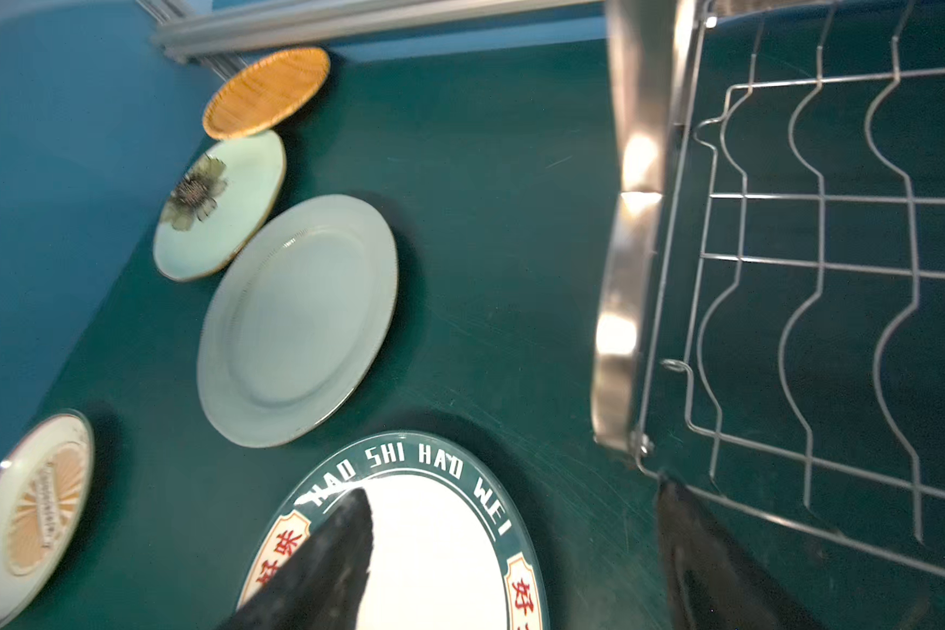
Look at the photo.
Would you be wrong to say the dish rack seen at (827, 372) is in neither the centre nor the left of the picture? Return JSON.

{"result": "no"}

Is the dish rack seen at (827, 372) more or less of a hazard to an arm working on the right side of the view than to one on the left? Return JSON.

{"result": "more"}

